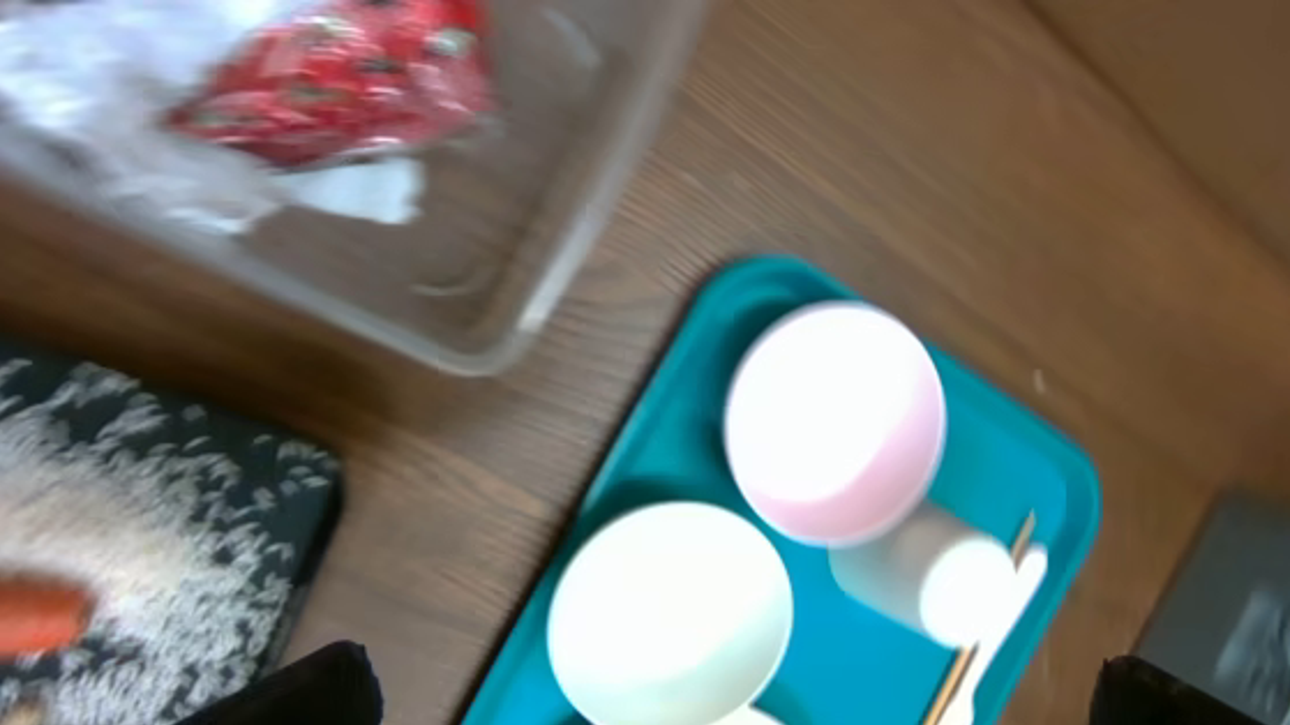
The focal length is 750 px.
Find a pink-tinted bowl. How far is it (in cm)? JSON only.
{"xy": [834, 414], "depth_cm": 41.3}
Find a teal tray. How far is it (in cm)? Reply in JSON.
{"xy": [859, 677], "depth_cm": 45.5}
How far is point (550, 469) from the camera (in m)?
0.380
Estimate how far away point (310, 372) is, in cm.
33.8
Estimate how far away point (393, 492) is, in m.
0.356
